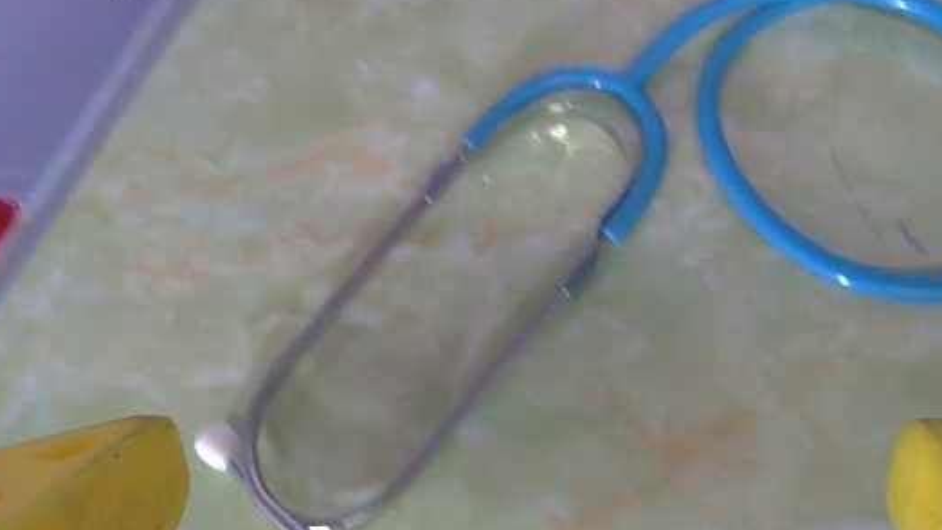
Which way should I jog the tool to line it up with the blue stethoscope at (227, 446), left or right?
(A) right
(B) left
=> (B) left
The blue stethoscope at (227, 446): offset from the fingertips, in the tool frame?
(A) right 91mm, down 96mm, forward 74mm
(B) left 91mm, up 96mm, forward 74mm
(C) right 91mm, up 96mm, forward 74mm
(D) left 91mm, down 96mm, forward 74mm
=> (D) left 91mm, down 96mm, forward 74mm
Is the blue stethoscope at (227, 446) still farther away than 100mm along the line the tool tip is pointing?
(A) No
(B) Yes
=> (A) No
